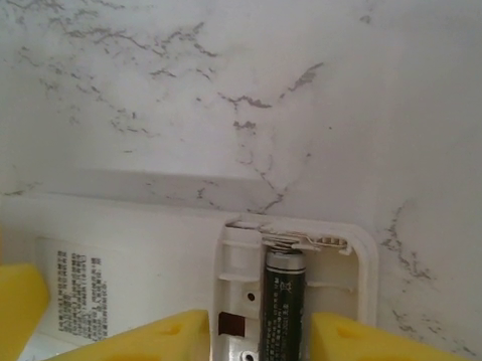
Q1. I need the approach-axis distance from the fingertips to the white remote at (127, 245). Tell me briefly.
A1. 2.3 cm or so.

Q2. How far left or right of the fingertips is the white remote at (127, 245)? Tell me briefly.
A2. About 3.7 cm to the left.

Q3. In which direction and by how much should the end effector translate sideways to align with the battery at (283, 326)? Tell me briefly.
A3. 0.6 cm to the right, approximately.

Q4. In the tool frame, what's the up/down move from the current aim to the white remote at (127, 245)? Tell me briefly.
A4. 0.8 cm up in the tool frame.

